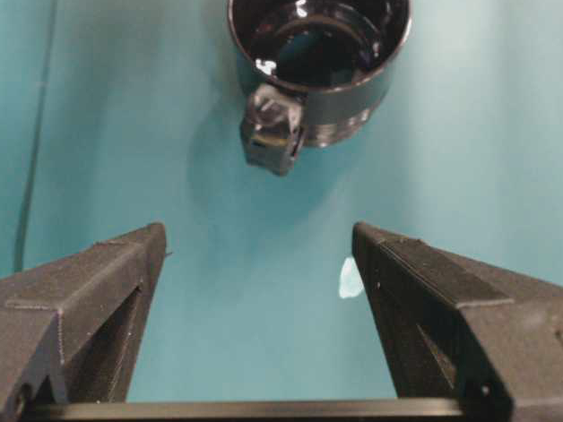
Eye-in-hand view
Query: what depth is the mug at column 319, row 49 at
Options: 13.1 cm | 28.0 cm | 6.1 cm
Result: 28.0 cm
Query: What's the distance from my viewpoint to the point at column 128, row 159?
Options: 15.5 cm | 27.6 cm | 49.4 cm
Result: 27.6 cm
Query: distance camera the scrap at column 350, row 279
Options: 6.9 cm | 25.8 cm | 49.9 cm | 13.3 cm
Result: 25.8 cm
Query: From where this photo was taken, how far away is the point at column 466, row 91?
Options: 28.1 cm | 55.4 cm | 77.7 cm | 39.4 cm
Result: 28.1 cm
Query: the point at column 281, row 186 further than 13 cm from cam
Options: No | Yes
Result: Yes
